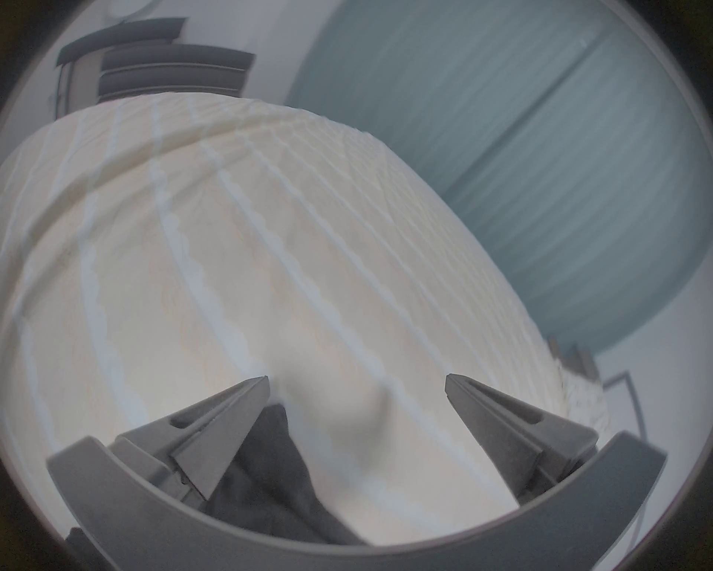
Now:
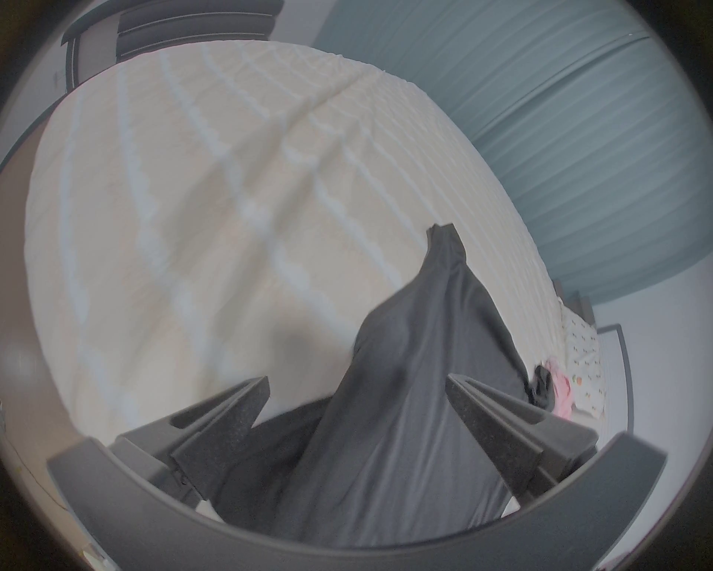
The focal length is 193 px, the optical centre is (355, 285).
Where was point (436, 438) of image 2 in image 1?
out of view
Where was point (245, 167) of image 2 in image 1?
out of view
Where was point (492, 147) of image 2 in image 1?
[465, 198]
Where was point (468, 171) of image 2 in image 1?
[419, 231]
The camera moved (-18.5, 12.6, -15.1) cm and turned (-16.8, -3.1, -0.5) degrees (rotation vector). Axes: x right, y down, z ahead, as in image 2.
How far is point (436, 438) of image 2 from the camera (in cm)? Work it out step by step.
In image 1: out of view, so can't triangulate
Depth ≈ 15.4 cm
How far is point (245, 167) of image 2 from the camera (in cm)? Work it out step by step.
In image 1: out of view, so can't triangulate
Depth ≈ 13.4 cm
